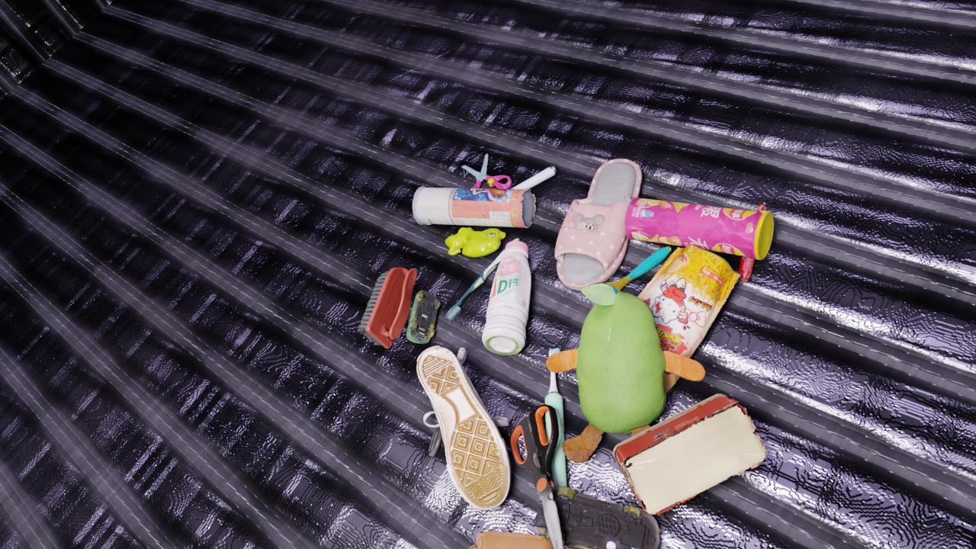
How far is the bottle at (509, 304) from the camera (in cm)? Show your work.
Edge pixels: (517, 240), (501, 355)
Real size across the line of sight ≈ 18.8 cm
Apparent size = √((517 - 501)² + (355 - 240)²) = 116 px
Focal length ≈ 700 px
Depth = focal length × real size / apparent size = 700 × 18.8 / 116 = 113.4 cm
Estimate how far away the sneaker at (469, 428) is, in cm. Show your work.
Edge pixels: (424, 350), (499, 505)
Real size across the line of sight ≈ 24.9 cm
Apparent size = √((499 - 424)² + (505 - 350)²) = 172 px
Depth = focal length × real size / apparent size = 700 × 24.9 / 172 = 101.3 cm
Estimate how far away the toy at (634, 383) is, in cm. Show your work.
Edge pixels: (569, 457), (687, 356)
Real size across the line of sight ≈ 21.4 cm
Apparent size = √((687 - 569)² + (457 - 356)²) = 155 px
Depth = focal length × real size / apparent size = 700 × 21.4 / 155 = 96.6 cm
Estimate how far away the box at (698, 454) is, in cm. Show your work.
Edge pixels: (628, 483), (752, 421)
Real size across the line of sight ≈ 17.3 cm
Apparent size = √((752 - 628)² + (483 - 421)²) = 139 px
Depth = focal length × real size / apparent size = 700 × 17.3 / 139 = 87.1 cm
